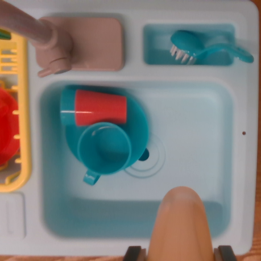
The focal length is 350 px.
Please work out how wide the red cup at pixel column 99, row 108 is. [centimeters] approx. 3.2 cm
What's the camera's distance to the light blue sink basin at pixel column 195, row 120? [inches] approx. 16.5 in
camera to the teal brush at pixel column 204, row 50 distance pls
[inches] approx. 13.9 in
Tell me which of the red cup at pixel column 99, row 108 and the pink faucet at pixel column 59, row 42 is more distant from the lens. the red cup
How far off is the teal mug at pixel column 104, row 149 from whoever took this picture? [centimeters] approx. 42.0 cm
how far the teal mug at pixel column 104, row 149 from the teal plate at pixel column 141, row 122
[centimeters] approx. 5.7 cm
